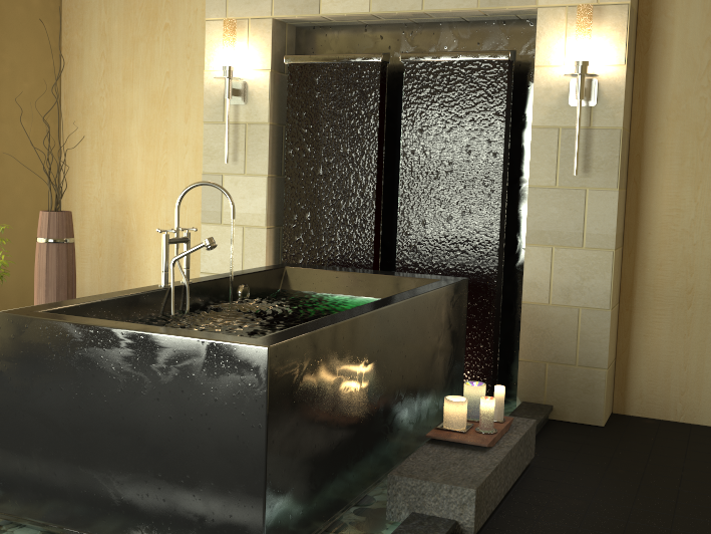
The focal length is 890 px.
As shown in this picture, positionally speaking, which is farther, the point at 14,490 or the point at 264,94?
the point at 264,94

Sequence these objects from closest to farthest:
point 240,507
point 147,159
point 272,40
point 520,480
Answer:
point 240,507 → point 520,480 → point 272,40 → point 147,159

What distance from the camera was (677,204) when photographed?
4706 mm

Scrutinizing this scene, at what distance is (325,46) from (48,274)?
2.14 meters

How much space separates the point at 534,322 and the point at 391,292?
0.81m

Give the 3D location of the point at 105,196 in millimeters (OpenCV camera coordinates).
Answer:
(-1735, -492, 6168)

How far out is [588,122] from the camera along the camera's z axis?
4.53 metres

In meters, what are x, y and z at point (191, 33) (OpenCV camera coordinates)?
(-1.08, -1.53, 5.79)

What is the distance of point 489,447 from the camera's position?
3559mm

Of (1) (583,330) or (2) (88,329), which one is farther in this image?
(1) (583,330)

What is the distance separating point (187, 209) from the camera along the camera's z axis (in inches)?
233

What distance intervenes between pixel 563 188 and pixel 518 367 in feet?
3.23

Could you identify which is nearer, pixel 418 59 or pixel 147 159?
pixel 418 59

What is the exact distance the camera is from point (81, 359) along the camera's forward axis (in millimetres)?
2912

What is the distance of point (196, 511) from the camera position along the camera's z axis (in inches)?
110

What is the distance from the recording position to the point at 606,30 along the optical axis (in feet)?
14.6

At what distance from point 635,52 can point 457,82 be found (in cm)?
95

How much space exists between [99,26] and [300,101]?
1.82 metres

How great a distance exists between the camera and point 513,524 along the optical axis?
3299 millimetres

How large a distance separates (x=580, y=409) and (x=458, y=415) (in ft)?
4.23

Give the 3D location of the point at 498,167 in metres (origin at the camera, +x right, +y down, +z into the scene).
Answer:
(0.77, -0.53, 4.75)

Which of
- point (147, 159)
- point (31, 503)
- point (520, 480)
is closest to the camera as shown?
point (31, 503)

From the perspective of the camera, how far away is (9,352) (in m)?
3.03
